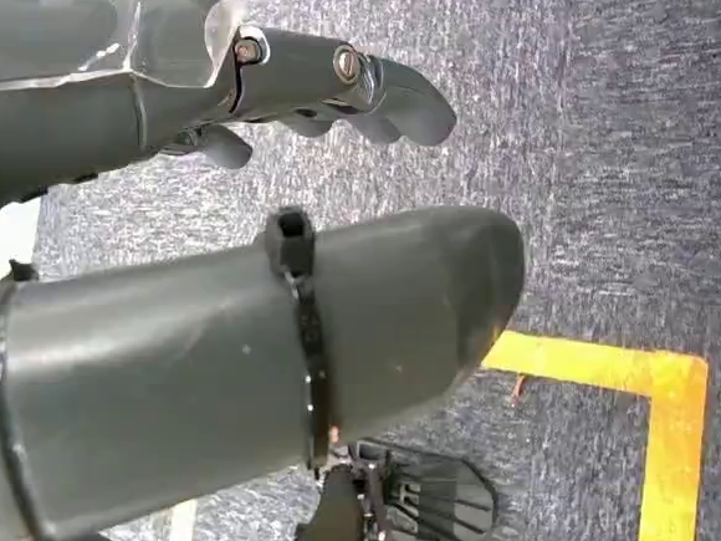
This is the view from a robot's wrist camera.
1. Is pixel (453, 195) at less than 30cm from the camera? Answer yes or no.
no
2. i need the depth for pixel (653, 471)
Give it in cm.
The depth is 57.1cm.
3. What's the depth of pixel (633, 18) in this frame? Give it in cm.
Roughly 63.2cm from the viewpoint.
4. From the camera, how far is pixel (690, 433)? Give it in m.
0.561m from the camera.
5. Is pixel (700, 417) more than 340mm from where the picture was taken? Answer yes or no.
yes
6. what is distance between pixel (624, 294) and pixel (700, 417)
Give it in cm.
Estimated: 13.6cm.
